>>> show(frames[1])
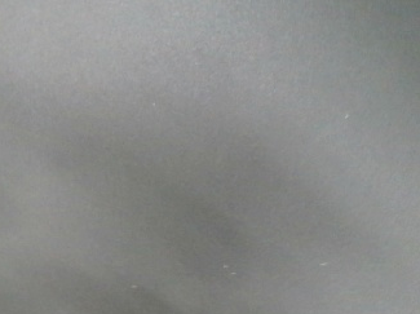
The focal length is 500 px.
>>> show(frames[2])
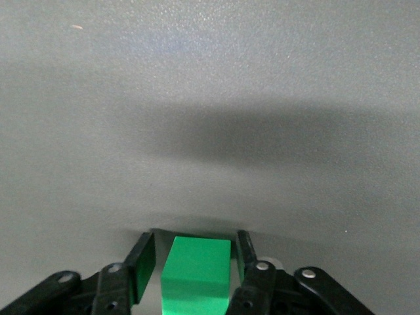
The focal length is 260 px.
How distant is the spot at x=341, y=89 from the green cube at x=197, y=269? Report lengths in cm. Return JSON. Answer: {"result_cm": 11.4}
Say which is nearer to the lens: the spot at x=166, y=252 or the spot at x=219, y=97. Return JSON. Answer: {"result": "spot at x=219, y=97"}
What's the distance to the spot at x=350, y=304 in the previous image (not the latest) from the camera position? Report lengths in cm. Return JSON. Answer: {"result_cm": 28.5}
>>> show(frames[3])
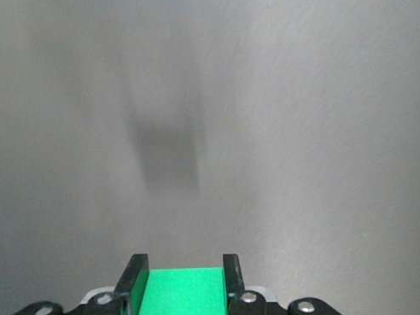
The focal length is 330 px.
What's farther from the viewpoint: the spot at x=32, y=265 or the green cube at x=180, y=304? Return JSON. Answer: {"result": "spot at x=32, y=265"}
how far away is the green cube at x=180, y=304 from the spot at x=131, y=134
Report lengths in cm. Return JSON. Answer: {"result_cm": 13.1}
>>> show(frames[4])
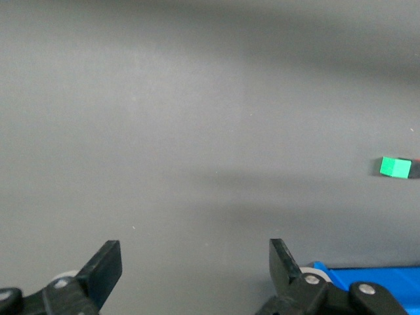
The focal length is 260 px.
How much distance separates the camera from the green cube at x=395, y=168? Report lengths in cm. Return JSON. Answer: {"result_cm": 51.6}
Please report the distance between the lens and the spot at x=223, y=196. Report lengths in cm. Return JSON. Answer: {"result_cm": 53.6}
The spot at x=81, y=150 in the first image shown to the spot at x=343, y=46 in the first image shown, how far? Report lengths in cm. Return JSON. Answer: {"result_cm": 13.4}
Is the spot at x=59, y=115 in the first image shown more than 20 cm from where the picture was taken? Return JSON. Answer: {"result": true}
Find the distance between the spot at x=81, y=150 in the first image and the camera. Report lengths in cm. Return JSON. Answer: {"result_cm": 25.0}
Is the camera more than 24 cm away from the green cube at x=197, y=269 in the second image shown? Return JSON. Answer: {"result": false}
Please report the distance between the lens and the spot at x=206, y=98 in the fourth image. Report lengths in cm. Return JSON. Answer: {"result_cm": 50.2}
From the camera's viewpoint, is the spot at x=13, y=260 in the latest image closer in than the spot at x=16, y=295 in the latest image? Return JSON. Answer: {"result": false}
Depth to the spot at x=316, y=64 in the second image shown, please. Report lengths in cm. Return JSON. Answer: {"result_cm": 11.9}
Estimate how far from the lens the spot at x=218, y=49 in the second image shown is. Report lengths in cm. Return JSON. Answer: {"result_cm": 12.1}
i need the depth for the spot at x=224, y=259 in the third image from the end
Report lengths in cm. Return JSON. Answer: {"result_cm": 13.8}
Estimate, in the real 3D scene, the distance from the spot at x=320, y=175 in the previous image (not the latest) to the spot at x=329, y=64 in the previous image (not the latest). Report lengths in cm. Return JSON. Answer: {"result_cm": 7.3}
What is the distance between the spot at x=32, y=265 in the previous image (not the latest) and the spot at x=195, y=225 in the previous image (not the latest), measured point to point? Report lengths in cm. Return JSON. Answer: {"result_cm": 13.8}
